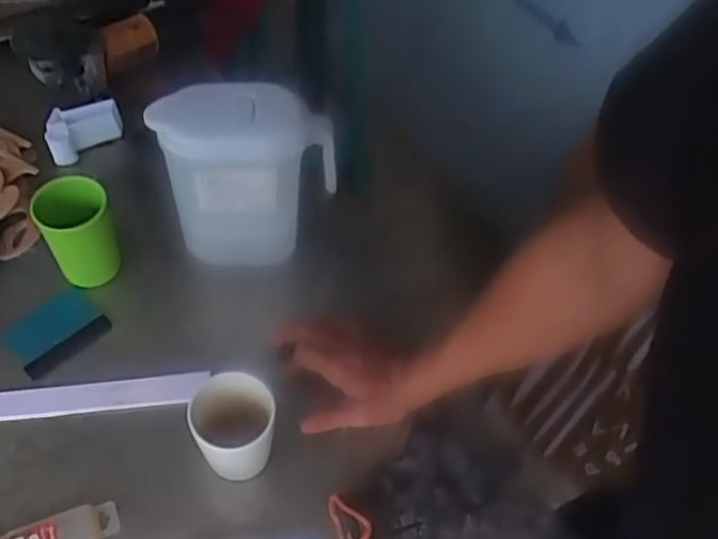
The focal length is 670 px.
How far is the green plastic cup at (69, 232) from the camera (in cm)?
72.2
